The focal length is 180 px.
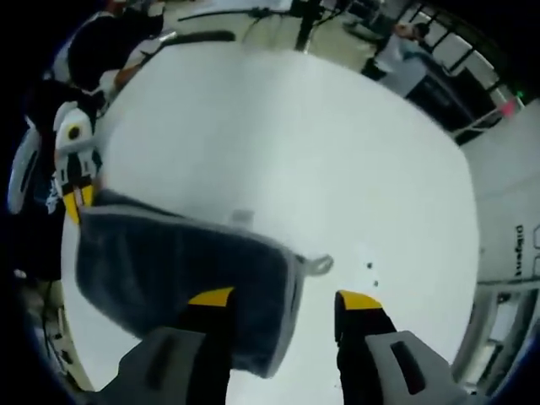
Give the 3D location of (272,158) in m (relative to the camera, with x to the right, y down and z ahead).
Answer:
(-0.012, -0.072, 0.245)

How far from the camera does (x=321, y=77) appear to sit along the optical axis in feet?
1.035

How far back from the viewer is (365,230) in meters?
0.246

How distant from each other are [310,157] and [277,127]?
70mm

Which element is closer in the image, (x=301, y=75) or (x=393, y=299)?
(x=393, y=299)

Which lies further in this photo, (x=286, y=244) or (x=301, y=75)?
(x=301, y=75)

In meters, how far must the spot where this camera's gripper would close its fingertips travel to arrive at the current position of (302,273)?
0.094

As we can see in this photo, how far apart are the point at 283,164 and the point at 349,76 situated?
342 millimetres

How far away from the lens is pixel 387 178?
0.914 feet

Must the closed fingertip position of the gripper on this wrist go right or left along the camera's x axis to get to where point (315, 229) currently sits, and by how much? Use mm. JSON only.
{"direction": "right", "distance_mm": 34}

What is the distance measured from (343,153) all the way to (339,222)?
11.6 cm

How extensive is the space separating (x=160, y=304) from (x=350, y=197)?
0.296 metres

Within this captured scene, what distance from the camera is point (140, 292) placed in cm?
15.1

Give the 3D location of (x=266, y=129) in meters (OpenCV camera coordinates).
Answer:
(-0.022, -0.122, 0.254)

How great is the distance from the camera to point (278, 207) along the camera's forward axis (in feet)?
0.756

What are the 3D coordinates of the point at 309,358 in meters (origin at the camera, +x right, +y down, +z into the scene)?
(0.041, 0.214, 0.188)

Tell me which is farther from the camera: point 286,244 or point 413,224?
point 413,224

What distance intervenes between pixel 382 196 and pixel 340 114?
0.560ft

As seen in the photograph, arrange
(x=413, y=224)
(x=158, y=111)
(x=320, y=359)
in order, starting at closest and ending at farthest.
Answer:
(x=320, y=359) < (x=158, y=111) < (x=413, y=224)

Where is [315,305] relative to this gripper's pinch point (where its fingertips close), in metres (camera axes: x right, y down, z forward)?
(0.035, 0.071, 0.082)

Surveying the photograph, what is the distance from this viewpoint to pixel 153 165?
210mm

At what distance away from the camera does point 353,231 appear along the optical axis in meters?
0.242

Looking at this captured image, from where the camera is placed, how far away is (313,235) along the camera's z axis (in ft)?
0.755

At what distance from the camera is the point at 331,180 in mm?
254

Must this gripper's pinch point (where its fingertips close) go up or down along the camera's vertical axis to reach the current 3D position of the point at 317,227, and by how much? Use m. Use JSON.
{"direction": "up", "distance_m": 0.031}

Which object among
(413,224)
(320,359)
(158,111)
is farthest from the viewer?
(413,224)

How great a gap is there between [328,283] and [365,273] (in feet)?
0.206
